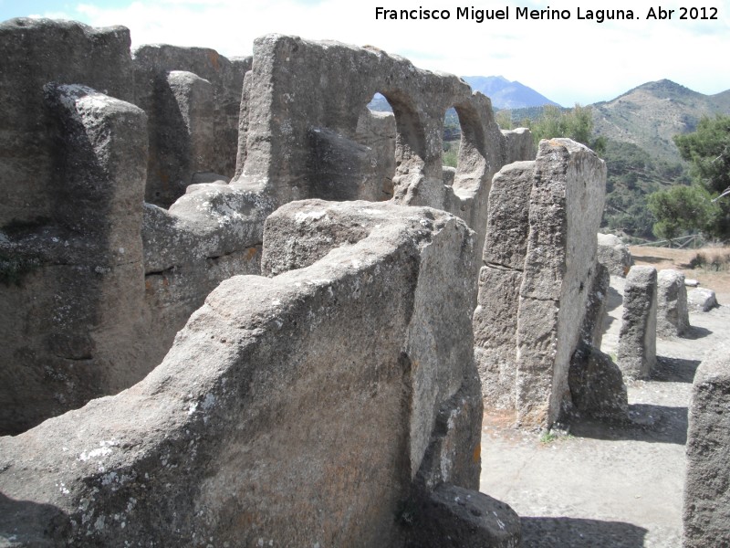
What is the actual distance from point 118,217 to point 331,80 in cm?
330

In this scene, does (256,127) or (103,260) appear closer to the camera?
(103,260)

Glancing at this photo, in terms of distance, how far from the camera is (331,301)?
8.94 ft

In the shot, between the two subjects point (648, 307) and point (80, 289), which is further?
point (648, 307)

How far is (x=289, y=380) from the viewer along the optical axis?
102 inches

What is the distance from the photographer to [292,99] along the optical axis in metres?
6.72

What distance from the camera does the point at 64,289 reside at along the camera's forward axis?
4.51m

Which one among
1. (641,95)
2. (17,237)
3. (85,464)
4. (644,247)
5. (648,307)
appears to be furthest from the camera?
(641,95)

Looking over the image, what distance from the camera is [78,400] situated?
4559mm

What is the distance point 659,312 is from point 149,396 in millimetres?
8902

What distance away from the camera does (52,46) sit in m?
4.54

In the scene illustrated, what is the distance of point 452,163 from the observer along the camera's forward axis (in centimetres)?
2894

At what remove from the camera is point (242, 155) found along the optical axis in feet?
22.2

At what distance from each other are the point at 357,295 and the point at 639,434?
4468 mm

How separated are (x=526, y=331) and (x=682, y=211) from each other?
1521 cm

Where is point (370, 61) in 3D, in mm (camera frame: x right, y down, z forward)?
(52, -2194, 7805)

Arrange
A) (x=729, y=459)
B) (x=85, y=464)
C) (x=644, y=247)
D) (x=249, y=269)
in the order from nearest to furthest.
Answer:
1. (x=85, y=464)
2. (x=729, y=459)
3. (x=249, y=269)
4. (x=644, y=247)

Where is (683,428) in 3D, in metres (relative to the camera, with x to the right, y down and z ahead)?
(2.77, 1.34, 6.55)

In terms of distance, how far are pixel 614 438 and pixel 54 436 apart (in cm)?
520

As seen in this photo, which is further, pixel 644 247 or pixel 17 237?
pixel 644 247

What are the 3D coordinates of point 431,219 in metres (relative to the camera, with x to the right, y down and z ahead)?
(0.30, -0.25, 3.47)

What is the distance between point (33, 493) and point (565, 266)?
4854 mm

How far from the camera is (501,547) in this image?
326 cm
